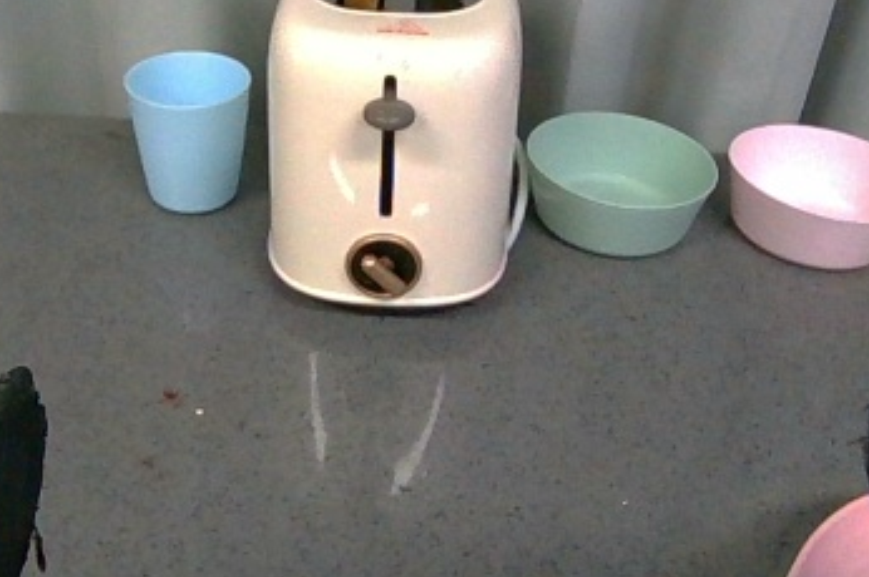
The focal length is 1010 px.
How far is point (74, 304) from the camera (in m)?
0.561
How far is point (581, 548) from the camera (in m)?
0.429
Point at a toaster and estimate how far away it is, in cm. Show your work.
Location: (395, 94)
Edges: (270, 114), (516, 111)
Span in pixels = sqrt((516 - 270)^2 + (114 - 111)^2) = 246 px
True span ≈ 12.3 cm
Distance from the camera = focal length * true span / span in pixels = 1010 * 12.3 / 246 = 50.5 cm
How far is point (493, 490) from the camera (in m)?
0.456
